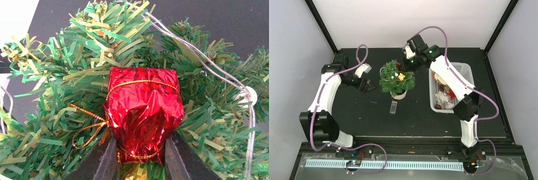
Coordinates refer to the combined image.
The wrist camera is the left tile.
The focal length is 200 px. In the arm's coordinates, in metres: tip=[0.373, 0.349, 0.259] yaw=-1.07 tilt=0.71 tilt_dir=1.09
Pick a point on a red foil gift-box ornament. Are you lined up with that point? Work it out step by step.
Red foil gift-box ornament: pixel (143, 111)
Going straight down, the gripper lands at: (141, 139)
Error right in the picture: about 0.008 m
Error up in the picture: about 0.015 m
Picture right, in the arm's axes = (cos(yaw), sin(yaw)) = (cos(-1.07), sin(-1.07)) = (0.480, -0.877)
Picture up, in the arm's axes = (-sin(yaw), cos(yaw)) = (0.877, 0.480)
Move = error right * picture right + error up * picture up = 0.008 * (0.480, -0.877) + 0.015 * (0.877, 0.480) = (0.017, 0.000) m
Goal = tip + move = (0.373, 0.349) + (0.017, 0.000) = (0.390, 0.349) m
Distance to move = sqrt(0.017^2 + 0.000^2) = 0.017 m
Lined up (within 0.02 m)? 0.017 < 0.02, so yes
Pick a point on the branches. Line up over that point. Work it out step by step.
Branches: pixel (77, 100)
Going straight down, the gripper lands at: (141, 139)
Error right in the picture: about -0.039 m
Error up in the picture: about 0.018 m
Picture right, in the arm's axes = (cos(yaw), sin(yaw)) = (cos(-1.07), sin(-1.07)) = (0.480, -0.877)
Picture up, in the arm's axes = (-sin(yaw), cos(yaw)) = (0.877, 0.480)
Move = error right * picture right + error up * picture up = -0.039 * (0.480, -0.877) + 0.018 * (0.877, 0.480) = (-0.003, 0.043) m
Goal = tip + move = (0.373, 0.349) + (-0.003, 0.043) = (0.370, 0.392) m
Distance to move = sqrt((-0.003)^2 + 0.043^2) = 0.043 m
Lined up already (within 0.02 m)? 0.043 >= 0.02, so no
